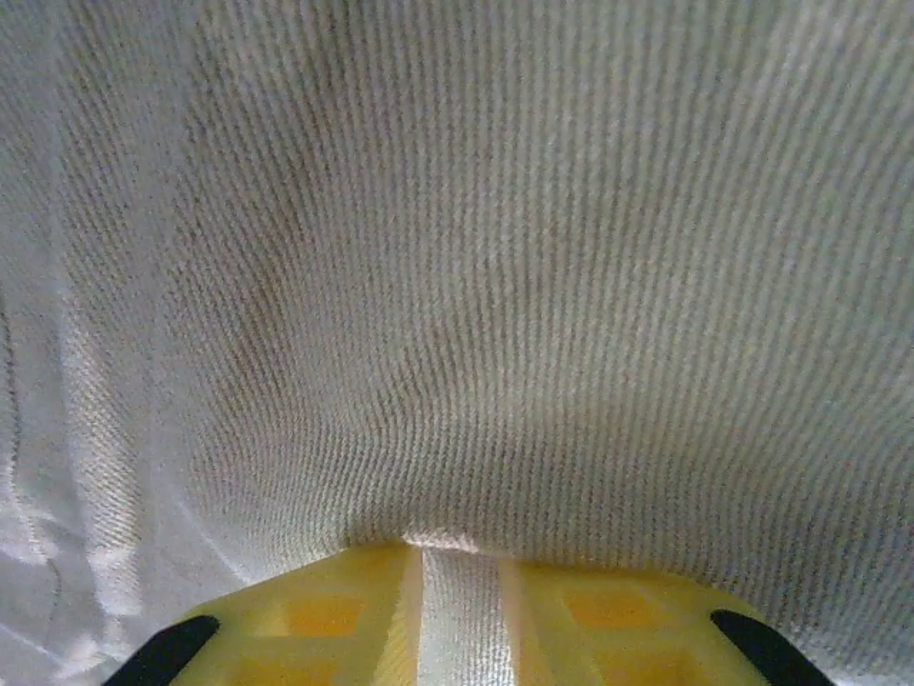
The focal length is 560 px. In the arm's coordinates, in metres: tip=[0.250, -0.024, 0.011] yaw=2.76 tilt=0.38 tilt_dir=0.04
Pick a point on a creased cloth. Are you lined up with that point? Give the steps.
Creased cloth: at (531, 279)
Where the gripper would land: (465, 554)
Gap right in the image ≈ 0.009 m
Gap up in the image ≈ 0.053 m
Image right, in the arm's axes = (cos(yaw), sin(yaw)) = (cos(2.76), sin(2.76)) = (-0.928, 0.372)
Image up, in the arm's axes = (-sin(yaw), cos(yaw)) = (-0.372, -0.928)
Move = gap right × image right + gap up × image up = 0.009 × (-0.928, 0.372) + 0.053 × (-0.372, -0.928) = (-0.028, -0.046) m
Target = tip + move = (0.250, -0.024) + (-0.028, -0.046) = (0.222, -0.070) m
Distance to move = √((-0.028)² + (-0.046)²) = 0.054 m
Lined up (within 0.02 m)? 0.054 ≥ 0.02, so no
